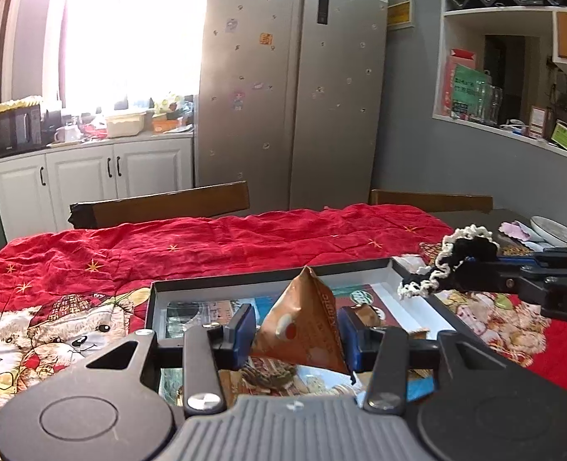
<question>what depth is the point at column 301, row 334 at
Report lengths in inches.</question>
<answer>Its depth is about 5.0 inches.</answer>
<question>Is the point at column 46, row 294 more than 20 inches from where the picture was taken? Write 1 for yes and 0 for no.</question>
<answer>0</answer>
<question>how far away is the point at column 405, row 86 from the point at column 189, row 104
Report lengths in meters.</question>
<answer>The distance is about 1.231 meters.</answer>
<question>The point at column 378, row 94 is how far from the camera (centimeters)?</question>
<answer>The point at column 378, row 94 sits about 143.2 centimeters away.</answer>
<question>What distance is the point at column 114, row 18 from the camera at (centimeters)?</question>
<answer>Approximately 148.8 centimeters.</answer>
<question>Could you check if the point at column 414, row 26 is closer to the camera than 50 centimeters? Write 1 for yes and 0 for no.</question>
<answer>0</answer>
